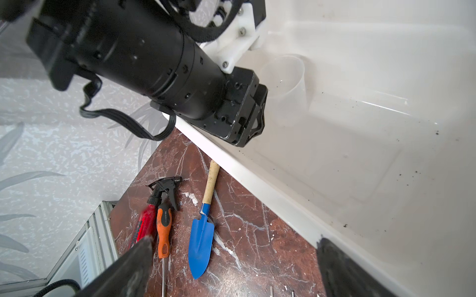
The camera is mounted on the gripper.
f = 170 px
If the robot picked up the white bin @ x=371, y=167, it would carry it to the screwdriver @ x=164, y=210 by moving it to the left in the frame.
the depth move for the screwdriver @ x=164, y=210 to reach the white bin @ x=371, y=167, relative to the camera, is closer
